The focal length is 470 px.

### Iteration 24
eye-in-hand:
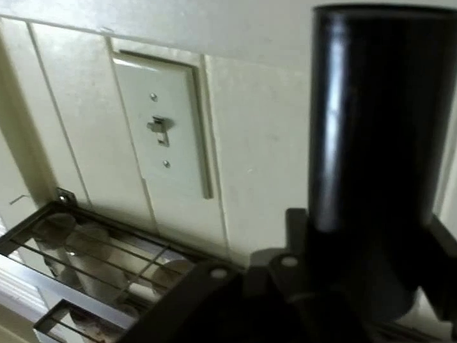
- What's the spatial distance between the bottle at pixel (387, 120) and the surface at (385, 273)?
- 4.7 cm.
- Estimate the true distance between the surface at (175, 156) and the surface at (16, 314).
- 99.8 cm.

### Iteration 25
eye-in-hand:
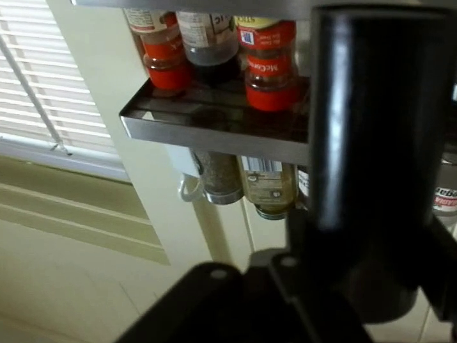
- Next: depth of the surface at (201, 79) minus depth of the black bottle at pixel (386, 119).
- 28.5 cm.
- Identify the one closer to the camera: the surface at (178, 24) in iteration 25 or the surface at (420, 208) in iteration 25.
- The surface at (420, 208) in iteration 25.
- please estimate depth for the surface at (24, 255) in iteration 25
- 100.9 cm.
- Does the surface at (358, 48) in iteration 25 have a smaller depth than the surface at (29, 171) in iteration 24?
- Yes.
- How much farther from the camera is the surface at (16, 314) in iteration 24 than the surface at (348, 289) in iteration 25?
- 104.8 cm.
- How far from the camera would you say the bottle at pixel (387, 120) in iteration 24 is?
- 11.4 cm.
